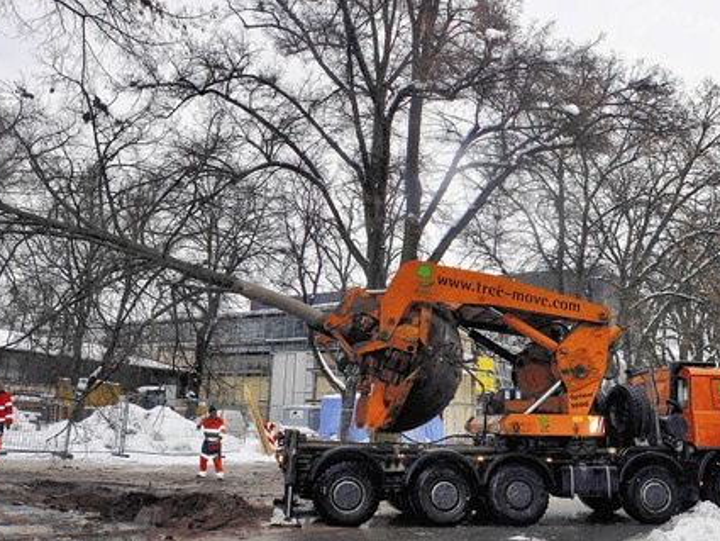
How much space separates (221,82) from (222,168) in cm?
194

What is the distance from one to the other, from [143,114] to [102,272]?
8.22 ft

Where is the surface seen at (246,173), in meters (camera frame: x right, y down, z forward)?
(-2.35, -2.00, 14.93)

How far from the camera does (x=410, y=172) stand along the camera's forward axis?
17210 millimetres

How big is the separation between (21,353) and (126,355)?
270 centimetres

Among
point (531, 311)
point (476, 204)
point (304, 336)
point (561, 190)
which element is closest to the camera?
point (531, 311)

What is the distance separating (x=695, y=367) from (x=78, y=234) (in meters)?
10.4

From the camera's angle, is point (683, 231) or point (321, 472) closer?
point (321, 472)

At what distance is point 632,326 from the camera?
89.5 feet

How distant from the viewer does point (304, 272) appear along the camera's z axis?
85.9 ft

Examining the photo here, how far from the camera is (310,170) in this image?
17.1 meters

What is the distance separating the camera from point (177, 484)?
14267mm

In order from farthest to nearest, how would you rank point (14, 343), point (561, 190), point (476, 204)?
point (561, 190)
point (476, 204)
point (14, 343)

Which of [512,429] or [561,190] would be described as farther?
[561,190]

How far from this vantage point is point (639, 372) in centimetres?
1345

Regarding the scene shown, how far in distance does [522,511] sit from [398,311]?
329cm

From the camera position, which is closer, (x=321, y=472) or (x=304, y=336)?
(x=321, y=472)

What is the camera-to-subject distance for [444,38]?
1613 centimetres

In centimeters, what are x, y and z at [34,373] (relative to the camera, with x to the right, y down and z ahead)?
(-972, 309, 2099)

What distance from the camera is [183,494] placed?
1084cm

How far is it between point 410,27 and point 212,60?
19.4 ft

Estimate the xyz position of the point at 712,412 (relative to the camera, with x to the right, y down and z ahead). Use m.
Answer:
(5.74, 2.33, 12.34)

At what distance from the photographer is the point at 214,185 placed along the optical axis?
14522 millimetres
